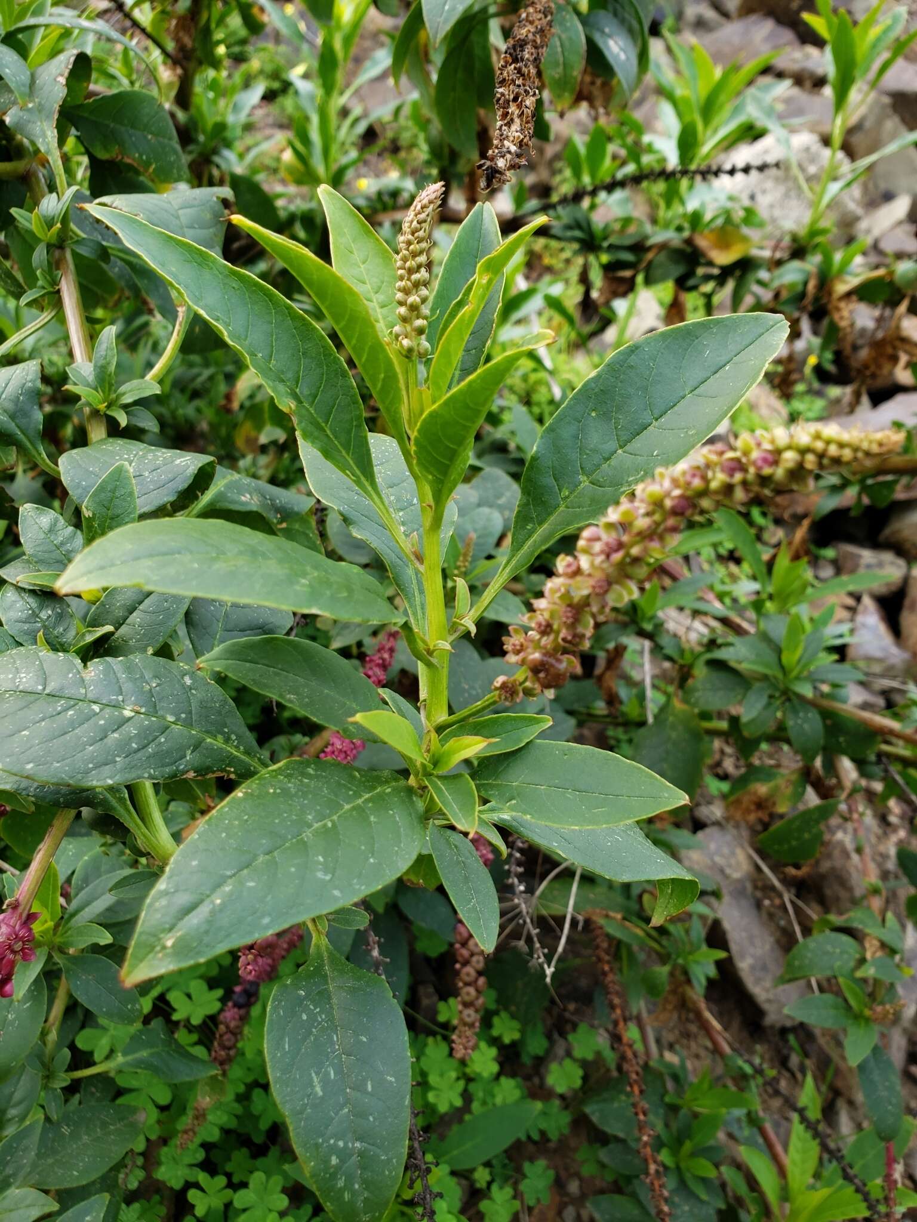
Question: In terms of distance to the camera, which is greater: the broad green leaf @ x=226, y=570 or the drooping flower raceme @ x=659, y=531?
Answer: the drooping flower raceme

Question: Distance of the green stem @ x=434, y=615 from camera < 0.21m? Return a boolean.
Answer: false

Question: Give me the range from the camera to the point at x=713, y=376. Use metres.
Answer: 0.323m

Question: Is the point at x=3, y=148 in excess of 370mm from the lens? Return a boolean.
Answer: true

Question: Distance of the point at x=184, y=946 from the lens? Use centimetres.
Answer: 24.2cm

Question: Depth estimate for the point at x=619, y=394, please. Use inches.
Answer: 13.2in

